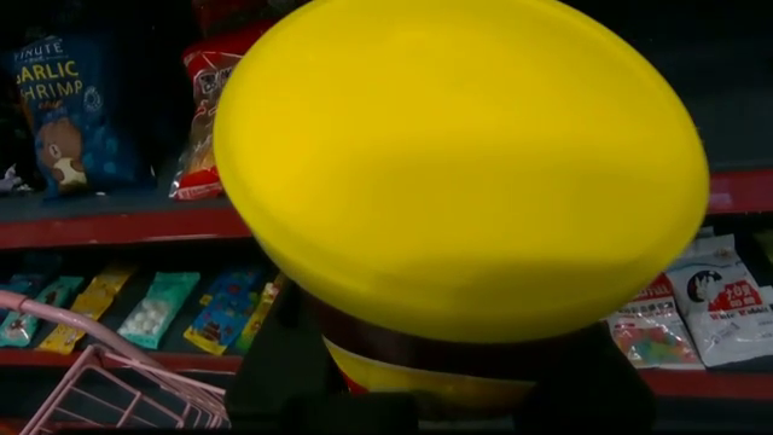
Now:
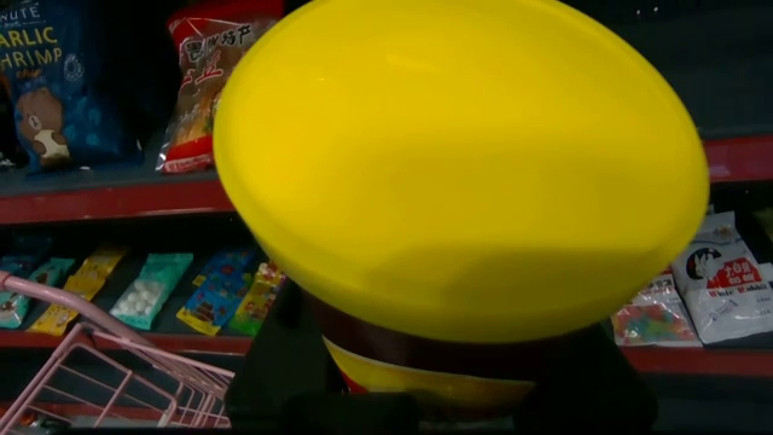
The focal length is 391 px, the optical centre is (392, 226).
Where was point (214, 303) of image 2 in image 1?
[221, 323]
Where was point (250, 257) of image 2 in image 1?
[256, 276]
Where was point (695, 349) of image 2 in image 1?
[697, 372]
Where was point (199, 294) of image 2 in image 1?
[206, 313]
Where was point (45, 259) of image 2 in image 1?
[54, 277]
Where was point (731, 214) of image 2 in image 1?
[730, 237]
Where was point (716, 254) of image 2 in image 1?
[717, 276]
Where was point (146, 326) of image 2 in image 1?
[153, 346]
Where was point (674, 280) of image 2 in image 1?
[675, 303]
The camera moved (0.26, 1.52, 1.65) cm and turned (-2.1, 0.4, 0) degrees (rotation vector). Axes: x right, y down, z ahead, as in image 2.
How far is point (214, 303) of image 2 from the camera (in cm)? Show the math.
In image 1: (221, 323)
Lens distortion: small
With the camera's turn undone = (221, 323) rotated by (2.1, -0.4, 0) degrees = (219, 308)
Disparity in x = 219 − 214 = 5 px, too small to triangulate
Depth ≈ 85.0 cm
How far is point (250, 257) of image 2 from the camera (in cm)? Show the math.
In image 1: (256, 276)
Lens distortion: small
With the camera's turn undone = (256, 276) rotated by (2.1, -0.4, 0) degrees = (253, 262)
Disparity in y = 262 − 257 = 5 px, too small to triangulate
Depth ≈ 92.5 cm
